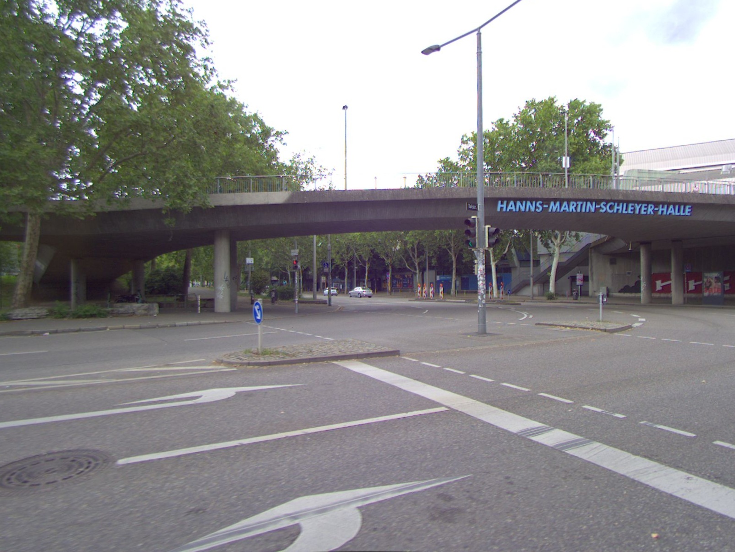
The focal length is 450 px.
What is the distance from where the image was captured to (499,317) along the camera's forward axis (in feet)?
58.9

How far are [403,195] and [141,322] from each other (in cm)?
1364

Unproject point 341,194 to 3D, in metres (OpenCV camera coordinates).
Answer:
(-1.32, -3.97, 23.10)

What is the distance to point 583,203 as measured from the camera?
25760 mm

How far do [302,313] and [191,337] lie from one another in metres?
10.8

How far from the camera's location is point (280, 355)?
8.09 meters

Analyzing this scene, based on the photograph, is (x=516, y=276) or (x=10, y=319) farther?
(x=516, y=276)

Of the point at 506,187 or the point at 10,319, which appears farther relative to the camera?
the point at 506,187

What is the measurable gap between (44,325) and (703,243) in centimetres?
5179

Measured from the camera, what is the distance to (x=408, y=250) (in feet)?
224

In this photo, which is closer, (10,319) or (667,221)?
(10,319)

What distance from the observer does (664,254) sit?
46302 millimetres

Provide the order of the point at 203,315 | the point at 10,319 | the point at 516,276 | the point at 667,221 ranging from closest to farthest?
1. the point at 10,319
2. the point at 203,315
3. the point at 667,221
4. the point at 516,276

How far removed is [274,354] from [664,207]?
89.5 feet

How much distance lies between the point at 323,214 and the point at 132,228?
31.3 feet

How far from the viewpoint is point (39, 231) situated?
21742mm

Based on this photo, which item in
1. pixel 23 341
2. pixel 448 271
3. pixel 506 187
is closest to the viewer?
pixel 23 341

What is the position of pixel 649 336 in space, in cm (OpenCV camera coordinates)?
(748, 155, 1193)

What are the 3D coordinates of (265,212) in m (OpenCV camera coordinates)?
(-5.20, -3.11, 23.16)

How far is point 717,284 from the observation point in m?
35.1

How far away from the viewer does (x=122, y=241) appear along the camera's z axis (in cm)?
2748

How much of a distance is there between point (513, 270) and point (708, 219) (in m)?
39.7

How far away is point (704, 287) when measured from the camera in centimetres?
3586
